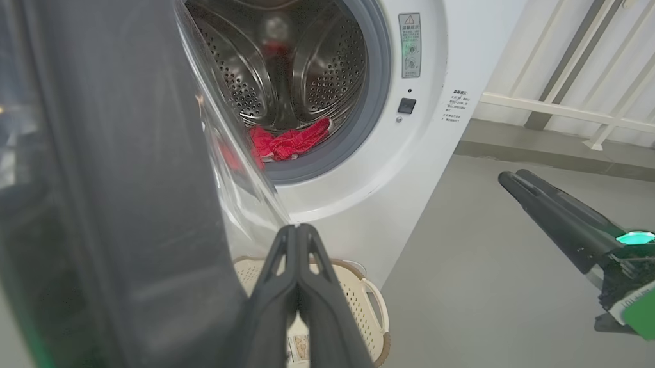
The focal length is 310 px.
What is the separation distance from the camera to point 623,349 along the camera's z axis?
78.3 cm

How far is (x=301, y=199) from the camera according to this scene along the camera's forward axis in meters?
0.57

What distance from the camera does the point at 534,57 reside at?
4.708 feet

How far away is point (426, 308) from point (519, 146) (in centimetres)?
112.1

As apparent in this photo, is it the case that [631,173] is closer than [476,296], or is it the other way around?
[476,296]

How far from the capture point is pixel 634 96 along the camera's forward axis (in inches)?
61.91

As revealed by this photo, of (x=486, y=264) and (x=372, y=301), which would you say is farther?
(x=486, y=264)

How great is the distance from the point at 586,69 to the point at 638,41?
0.691 ft

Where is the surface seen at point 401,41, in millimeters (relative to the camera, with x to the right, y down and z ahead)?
(96, -187, 429)

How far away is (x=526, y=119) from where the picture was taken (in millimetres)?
1763

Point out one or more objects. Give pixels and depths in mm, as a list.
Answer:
- white railing (578, 53): 1437 mm

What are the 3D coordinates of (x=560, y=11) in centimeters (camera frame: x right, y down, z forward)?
(93.3, -69.4, 133.3)

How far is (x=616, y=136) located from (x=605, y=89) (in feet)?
1.08

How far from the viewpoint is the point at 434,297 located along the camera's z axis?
31.48 inches

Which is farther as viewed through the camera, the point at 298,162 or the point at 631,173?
the point at 631,173

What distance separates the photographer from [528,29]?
4.782ft

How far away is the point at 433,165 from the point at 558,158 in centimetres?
141.2

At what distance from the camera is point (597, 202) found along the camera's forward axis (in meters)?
1.39
